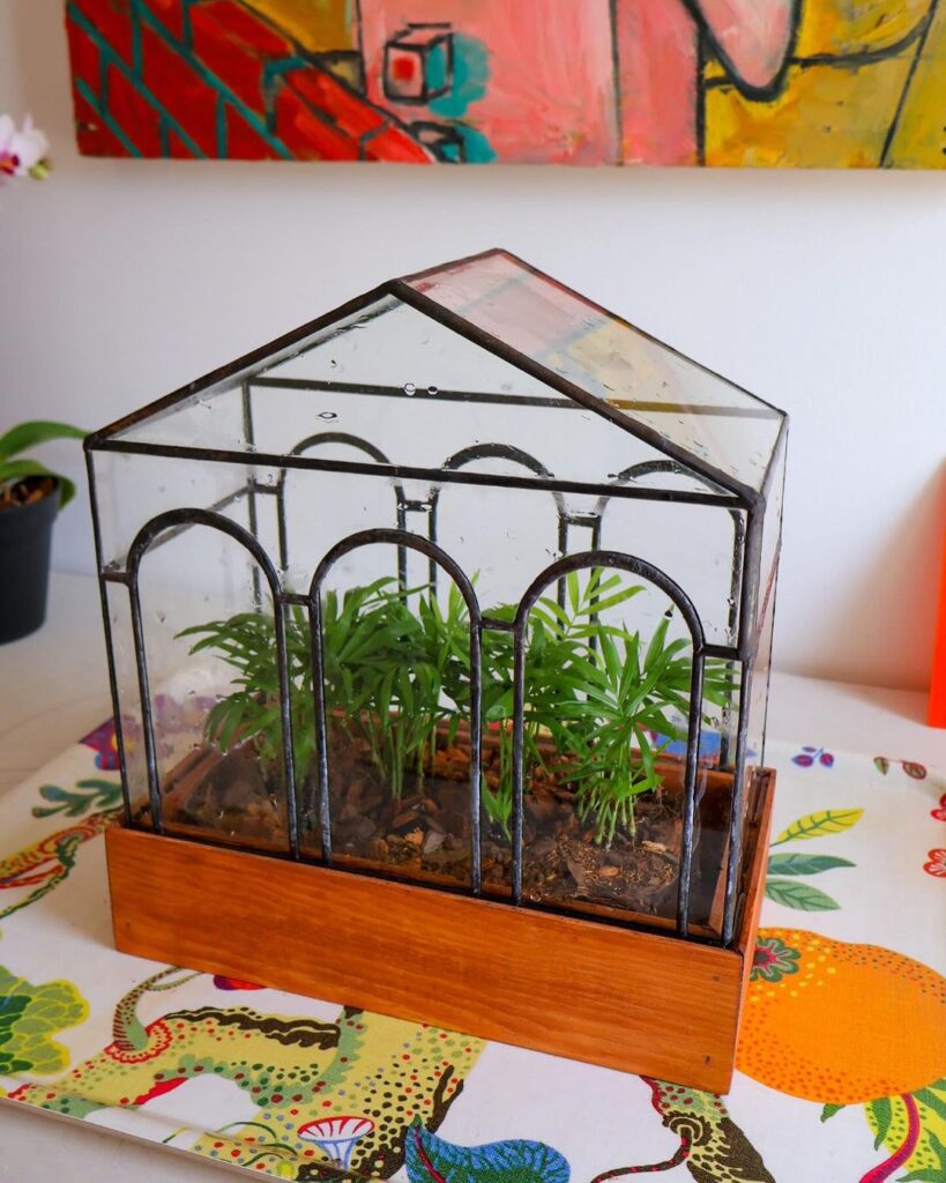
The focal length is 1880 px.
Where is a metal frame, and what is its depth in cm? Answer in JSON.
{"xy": [440, 559], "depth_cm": 78.5}
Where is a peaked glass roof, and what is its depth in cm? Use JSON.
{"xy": [482, 388], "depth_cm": 79.2}
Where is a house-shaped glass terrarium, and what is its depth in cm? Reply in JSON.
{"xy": [453, 671], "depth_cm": 83.3}
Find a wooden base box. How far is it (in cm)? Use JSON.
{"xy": [446, 950], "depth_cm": 83.8}
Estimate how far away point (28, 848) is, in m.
0.980
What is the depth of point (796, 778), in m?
1.054
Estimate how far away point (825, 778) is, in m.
1.053
